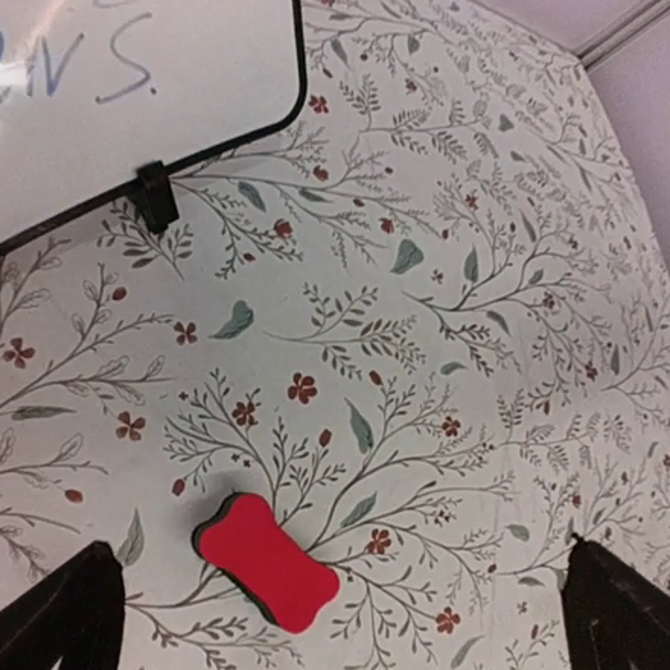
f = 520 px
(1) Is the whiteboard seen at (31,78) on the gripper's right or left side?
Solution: Left, I think.
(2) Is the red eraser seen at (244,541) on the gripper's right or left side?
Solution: Left, I think.
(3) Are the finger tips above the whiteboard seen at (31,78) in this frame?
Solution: No.
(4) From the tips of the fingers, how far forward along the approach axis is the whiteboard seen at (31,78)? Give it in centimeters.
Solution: Around 13.2 cm to go.
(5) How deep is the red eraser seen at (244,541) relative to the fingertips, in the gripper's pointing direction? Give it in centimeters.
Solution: The red eraser seen at (244,541): 8.7 cm.
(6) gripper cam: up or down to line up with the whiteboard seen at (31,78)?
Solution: It's up.
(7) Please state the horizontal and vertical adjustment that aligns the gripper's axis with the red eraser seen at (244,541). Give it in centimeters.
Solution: Move 4.4 cm left and 9.6 cm down.
